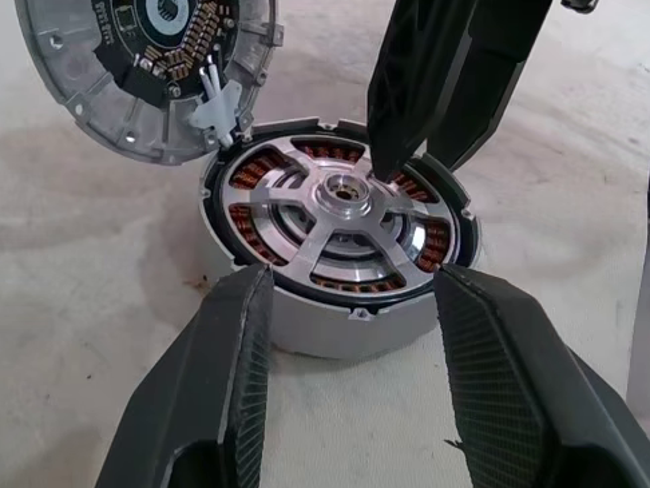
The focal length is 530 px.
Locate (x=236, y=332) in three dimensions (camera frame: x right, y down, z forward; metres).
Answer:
(-0.013, 0.013, 0.077)

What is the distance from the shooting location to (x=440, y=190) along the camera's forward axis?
0.193 meters

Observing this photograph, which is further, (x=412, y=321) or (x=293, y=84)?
(x=293, y=84)

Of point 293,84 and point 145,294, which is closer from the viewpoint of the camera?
point 145,294

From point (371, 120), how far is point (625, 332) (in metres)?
0.129

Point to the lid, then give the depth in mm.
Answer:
[145, 27], 159 mm

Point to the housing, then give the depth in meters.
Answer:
(332, 321), 0.152 meters

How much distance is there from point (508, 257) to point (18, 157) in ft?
0.679

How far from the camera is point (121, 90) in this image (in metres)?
0.166

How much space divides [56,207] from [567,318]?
0.199 m

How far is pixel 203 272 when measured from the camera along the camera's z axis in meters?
0.184

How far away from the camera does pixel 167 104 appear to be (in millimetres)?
176

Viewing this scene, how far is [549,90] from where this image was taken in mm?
345

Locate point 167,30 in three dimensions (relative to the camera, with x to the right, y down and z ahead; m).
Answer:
(-0.049, -0.068, 0.163)

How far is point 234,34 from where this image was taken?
0.173 meters

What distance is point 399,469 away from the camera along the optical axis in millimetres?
151

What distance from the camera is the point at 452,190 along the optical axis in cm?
19.2

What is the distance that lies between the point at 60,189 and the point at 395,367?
5.61 inches

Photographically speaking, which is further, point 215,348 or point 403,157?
point 403,157
